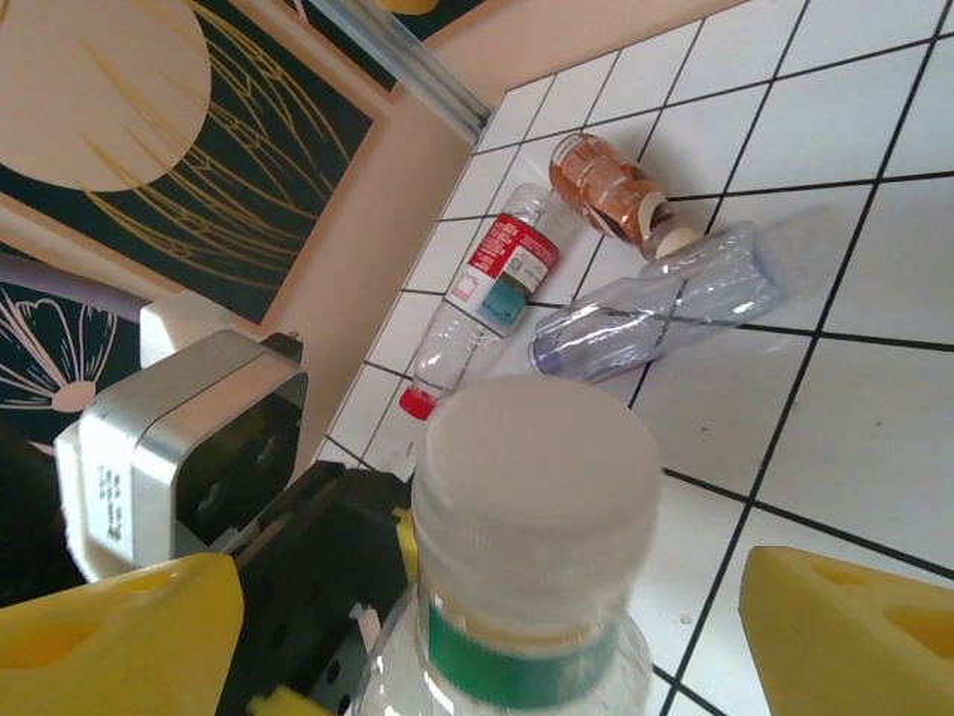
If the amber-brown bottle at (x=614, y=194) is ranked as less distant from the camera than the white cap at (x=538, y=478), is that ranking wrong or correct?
Wrong
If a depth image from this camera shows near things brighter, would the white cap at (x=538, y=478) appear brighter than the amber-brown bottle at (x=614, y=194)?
Yes
